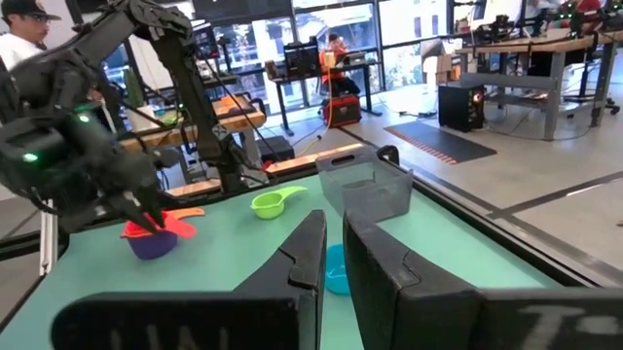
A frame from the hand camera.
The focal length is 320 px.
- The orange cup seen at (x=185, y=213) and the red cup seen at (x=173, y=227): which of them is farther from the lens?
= orange cup
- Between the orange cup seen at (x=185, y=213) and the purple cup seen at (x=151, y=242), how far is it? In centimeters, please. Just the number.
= 14.1
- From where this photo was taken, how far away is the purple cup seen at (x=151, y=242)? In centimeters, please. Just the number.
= 54.2
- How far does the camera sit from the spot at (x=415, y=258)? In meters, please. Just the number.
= 0.073
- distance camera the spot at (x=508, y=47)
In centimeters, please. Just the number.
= 275.5
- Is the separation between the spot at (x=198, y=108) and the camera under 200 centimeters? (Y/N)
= Y
